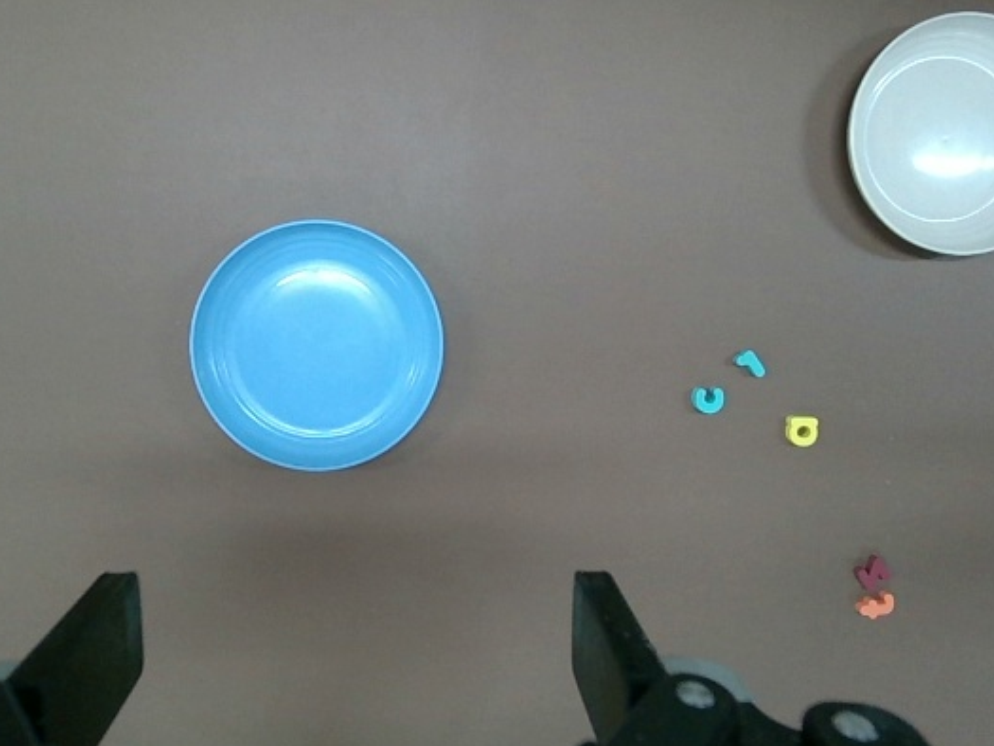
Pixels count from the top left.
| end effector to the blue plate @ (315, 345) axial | 43.0cm |
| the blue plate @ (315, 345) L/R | left |
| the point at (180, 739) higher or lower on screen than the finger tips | lower |
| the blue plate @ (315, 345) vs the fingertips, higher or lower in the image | higher |
